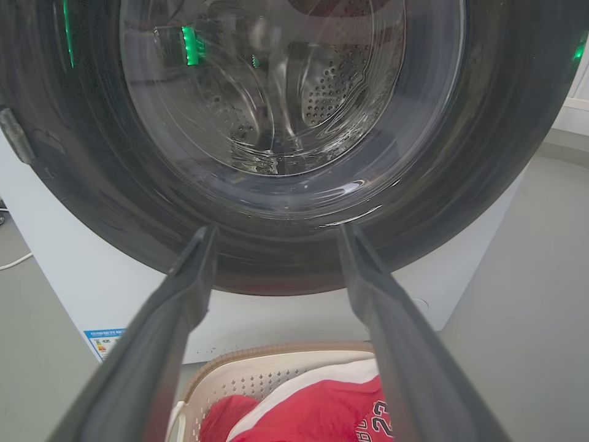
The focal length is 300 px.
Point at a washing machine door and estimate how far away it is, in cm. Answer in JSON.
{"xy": [86, 184], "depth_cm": 27.1}
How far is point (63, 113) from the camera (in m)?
0.242
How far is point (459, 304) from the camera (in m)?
0.659
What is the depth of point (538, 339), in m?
0.589
